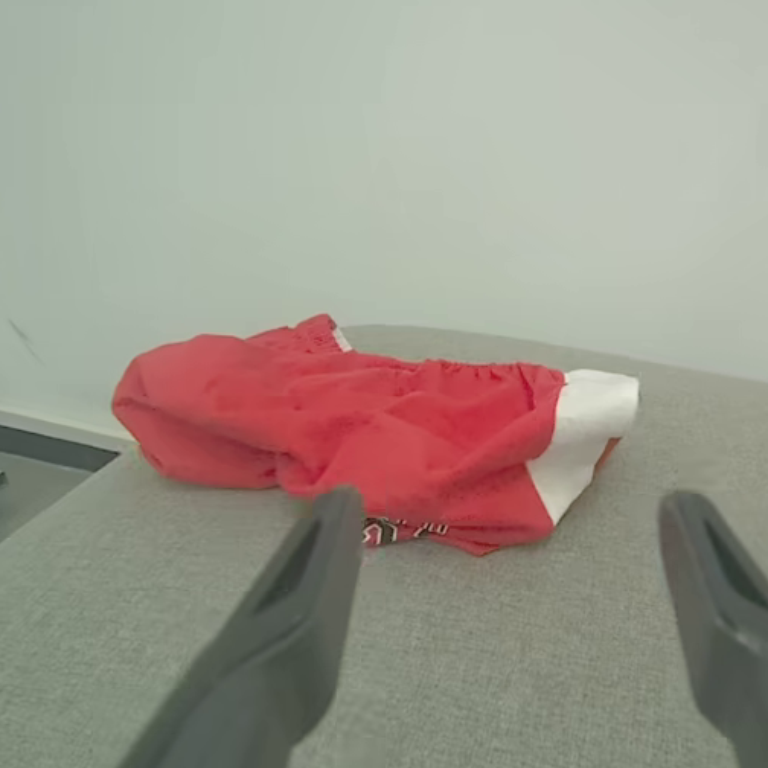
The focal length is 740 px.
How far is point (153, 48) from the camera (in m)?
0.676
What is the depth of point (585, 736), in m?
0.237
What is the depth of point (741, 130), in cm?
58.9
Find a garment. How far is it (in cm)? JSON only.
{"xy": [465, 447], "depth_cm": 29.7}
